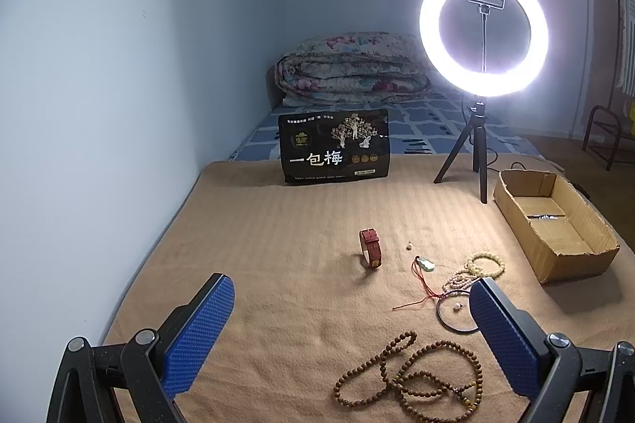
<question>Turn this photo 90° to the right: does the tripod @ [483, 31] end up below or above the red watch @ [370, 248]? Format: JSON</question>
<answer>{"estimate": "below"}</answer>
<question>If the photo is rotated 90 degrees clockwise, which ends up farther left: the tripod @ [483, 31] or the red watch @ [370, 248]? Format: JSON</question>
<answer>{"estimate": "the red watch"}</answer>
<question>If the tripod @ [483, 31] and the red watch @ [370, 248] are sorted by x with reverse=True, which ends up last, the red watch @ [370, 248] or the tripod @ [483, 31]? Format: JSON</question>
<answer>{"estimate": "the red watch"}</answer>
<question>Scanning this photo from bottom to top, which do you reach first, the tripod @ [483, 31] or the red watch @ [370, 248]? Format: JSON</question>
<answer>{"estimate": "the red watch"}</answer>
